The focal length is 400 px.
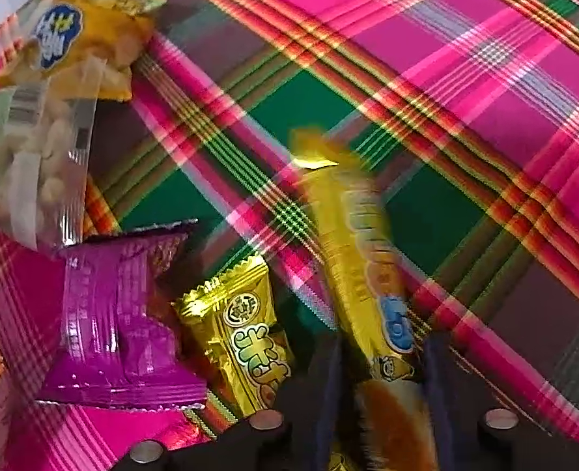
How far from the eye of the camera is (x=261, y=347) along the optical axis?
0.398 ft

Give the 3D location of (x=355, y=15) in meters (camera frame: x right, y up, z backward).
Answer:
(0.032, 0.125, -0.201)

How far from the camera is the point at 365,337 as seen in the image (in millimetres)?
115

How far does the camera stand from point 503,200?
0.150 metres

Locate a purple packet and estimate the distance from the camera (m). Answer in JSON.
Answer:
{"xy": [114, 324], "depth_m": 0.119}

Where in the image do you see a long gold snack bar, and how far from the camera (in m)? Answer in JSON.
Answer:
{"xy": [362, 291], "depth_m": 0.121}

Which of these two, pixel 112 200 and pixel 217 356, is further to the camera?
pixel 112 200

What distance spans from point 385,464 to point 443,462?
3.2 cm

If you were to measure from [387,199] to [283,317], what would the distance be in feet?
0.205

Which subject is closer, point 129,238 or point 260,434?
point 260,434

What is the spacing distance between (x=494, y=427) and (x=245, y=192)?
128 mm

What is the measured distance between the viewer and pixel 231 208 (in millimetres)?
163

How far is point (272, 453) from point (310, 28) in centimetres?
20.1

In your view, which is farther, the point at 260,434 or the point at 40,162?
the point at 40,162

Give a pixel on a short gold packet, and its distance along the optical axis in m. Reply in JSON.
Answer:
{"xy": [245, 343], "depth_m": 0.123}

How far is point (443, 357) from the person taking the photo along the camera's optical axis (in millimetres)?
98

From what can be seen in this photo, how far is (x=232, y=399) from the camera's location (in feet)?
0.443

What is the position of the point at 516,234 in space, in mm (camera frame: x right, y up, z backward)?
(92, 0, -144)

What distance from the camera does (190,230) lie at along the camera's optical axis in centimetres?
14.8

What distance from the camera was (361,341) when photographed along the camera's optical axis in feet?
0.377
